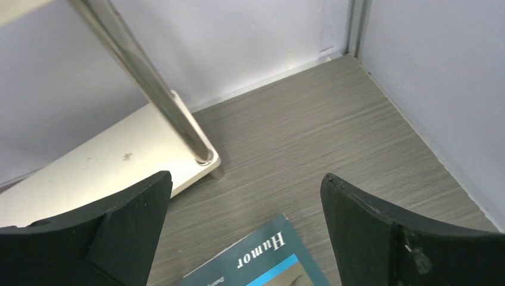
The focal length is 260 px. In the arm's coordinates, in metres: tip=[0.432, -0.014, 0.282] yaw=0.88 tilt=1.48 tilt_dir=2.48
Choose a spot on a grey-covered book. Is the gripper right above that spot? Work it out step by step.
Grey-covered book: pixel (267, 259)
Where the gripper would land: (286, 256)
Error right in the picture ≈ -0.025 m
Error up in the picture ≈ -0.001 m
Picture right, in the arm's axes = (cos(yaw), sin(yaw)) = (cos(0.88), sin(0.88)) = (0.637, 0.771)
Picture up, in the arm's axes = (-sin(yaw), cos(yaw)) = (-0.771, 0.637)
Move = error right * picture right + error up * picture up = -0.025 * (0.637, 0.771) + (-0.001) * (-0.771, 0.637) = (-0.015, -0.020) m
New position = tip + move = (0.432, -0.014) + (-0.015, -0.020) = (0.417, -0.034) m
Distance to move = sqrt((-0.015)^2 + (-0.020)^2) = 0.025 m
Lined up (within 0.02 m)? 0.025 >= 0.02, so no
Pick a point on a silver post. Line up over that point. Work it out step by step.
Silver post: pixel (99, 13)
Where the gripper would land: (286, 256)
Error right in the picture ≈ -0.110 m
Error up in the picture ≈ 0.136 m
Picture right, in the arm's axes = (cos(yaw), sin(yaw)) = (cos(0.88), sin(0.88)) = (0.637, 0.771)
Picture up, in the arm's axes = (-sin(yaw), cos(yaw)) = (-0.771, 0.637)
Move = error right * picture right + error up * picture up = -0.110 * (0.637, 0.771) + 0.136 * (-0.771, 0.637) = (-0.175, 0.002) m
New position = tip + move = (0.432, -0.014) + (-0.175, 0.002) = (0.257, -0.012) m
Distance to move = sqrt((-0.175)^2 + 0.002^2) = 0.175 m
Lined up before moving (within 0.02 m)? 0.175 >= 0.02, so no
